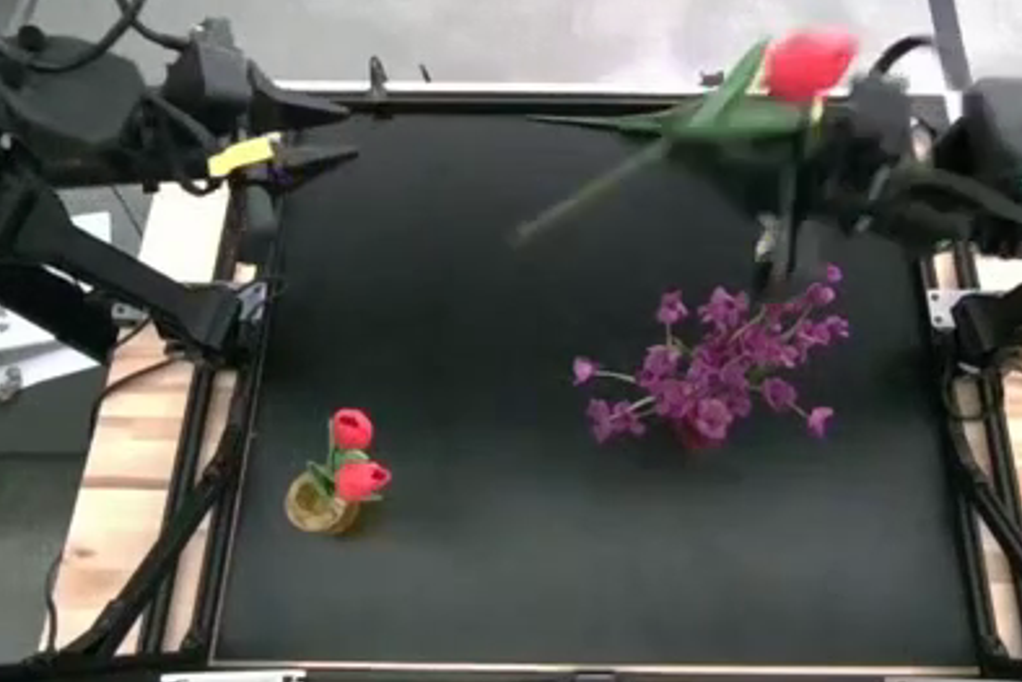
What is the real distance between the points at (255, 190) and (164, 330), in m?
0.445
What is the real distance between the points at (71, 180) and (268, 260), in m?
0.129
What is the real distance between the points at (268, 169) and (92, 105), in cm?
12.6
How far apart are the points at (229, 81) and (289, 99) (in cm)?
9.1
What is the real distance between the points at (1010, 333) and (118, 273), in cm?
91.4
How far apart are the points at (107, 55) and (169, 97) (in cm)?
7.6
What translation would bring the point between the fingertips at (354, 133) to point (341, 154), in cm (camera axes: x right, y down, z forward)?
-0.3, 1.8, -2.3
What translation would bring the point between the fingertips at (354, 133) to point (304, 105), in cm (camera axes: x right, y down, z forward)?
-3.1, -1.9, -2.1
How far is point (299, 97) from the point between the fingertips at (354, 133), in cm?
4.7
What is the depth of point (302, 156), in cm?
58.6
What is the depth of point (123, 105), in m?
0.460
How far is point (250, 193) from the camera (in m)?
0.538
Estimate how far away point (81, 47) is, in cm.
45.7
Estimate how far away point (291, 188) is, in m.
0.605
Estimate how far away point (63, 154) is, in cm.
47.6
